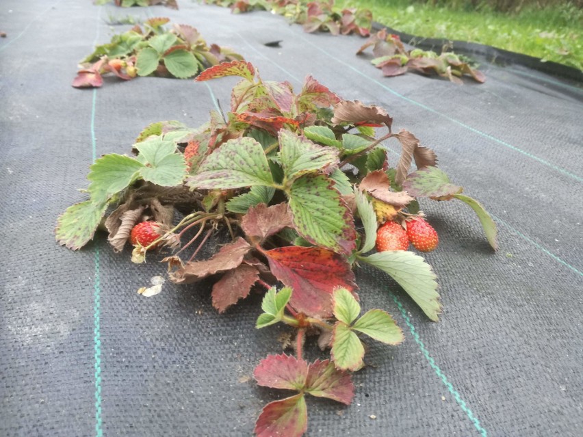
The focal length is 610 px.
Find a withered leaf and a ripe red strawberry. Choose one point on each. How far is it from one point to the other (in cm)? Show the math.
Withered leaf: at (213, 263), depth: about 46.7 cm
Ripe red strawberry: at (422, 234), depth: about 52.7 cm
Gap across the image: about 17.5 cm
Depth gap = 52.7 - 46.7 = 6.0 cm
Straight-line distance = sqrt(gap across the image^2 + depth gap^2) = sqrt(17.5^2 + 6.0^2) = 18.5 cm
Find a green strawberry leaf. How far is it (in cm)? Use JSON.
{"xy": [234, 167], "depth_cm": 46.5}
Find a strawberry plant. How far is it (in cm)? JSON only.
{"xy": [152, 55], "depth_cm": 99.7}
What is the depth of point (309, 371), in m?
0.41
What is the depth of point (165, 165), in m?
0.50
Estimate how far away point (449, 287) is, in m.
0.51
